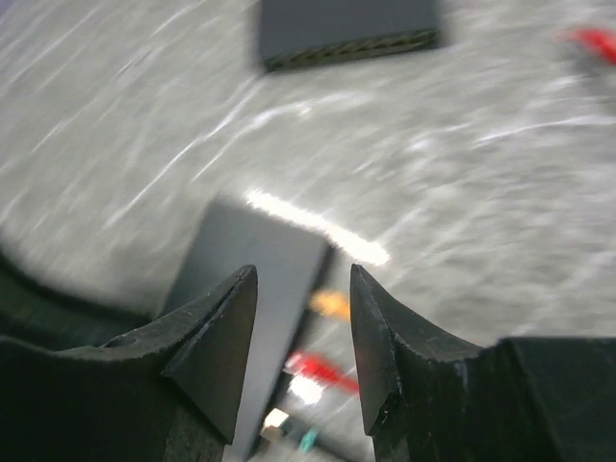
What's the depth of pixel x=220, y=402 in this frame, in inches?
It's roughly 3.8in from the lens.

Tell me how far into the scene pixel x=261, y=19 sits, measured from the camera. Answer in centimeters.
32.9cm, roughly.

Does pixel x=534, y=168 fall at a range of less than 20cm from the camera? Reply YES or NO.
NO.

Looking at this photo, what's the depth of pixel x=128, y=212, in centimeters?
It's about 33.4cm away.

